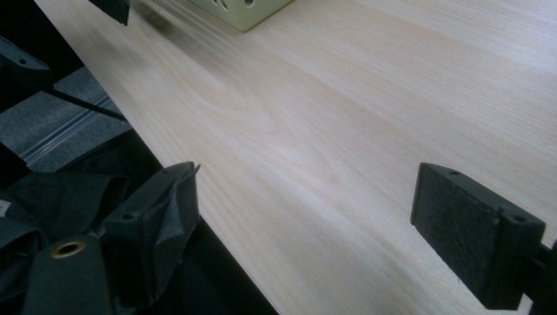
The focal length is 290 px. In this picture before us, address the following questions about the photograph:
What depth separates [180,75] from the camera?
0.219 meters

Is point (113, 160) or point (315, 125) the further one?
point (113, 160)

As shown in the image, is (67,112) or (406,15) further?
(67,112)

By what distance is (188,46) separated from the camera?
236 millimetres

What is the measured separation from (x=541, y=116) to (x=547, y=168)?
32 mm

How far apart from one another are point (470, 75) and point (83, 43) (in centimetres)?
32.4

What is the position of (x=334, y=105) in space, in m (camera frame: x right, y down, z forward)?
(0.034, -0.031, 0.174)

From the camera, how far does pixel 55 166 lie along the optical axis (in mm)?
1086

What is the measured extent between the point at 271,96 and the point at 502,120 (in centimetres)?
12.9

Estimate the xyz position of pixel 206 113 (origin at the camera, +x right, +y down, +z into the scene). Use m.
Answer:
(-0.047, -0.029, 0.191)

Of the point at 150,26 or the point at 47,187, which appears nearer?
the point at 150,26

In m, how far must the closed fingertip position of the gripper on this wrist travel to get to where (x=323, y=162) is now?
0.045

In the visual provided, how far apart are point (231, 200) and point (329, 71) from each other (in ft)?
0.348

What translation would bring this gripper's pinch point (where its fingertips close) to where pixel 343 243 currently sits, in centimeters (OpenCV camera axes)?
(2.1, 3.3, 1.8)

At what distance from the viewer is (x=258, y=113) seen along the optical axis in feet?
0.598

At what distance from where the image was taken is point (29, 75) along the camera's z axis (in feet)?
0.537

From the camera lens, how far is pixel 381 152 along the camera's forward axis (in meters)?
0.151

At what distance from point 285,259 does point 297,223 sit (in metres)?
0.018

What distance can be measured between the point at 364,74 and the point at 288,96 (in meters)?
0.051

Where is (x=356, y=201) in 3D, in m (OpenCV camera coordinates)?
(0.038, 0.022, 0.139)

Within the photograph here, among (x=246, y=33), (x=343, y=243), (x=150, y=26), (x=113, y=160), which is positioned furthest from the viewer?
(x=113, y=160)

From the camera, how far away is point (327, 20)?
0.219m

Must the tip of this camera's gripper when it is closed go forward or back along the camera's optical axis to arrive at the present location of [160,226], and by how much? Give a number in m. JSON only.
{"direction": "back", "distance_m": 0.041}

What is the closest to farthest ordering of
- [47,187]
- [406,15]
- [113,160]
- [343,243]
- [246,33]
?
[343,243]
[406,15]
[246,33]
[47,187]
[113,160]

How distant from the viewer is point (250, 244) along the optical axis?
138 millimetres

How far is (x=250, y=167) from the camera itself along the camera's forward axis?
0.162m

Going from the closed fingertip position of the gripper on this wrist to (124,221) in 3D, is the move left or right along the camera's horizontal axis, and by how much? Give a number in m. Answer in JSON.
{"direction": "left", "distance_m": 0.043}
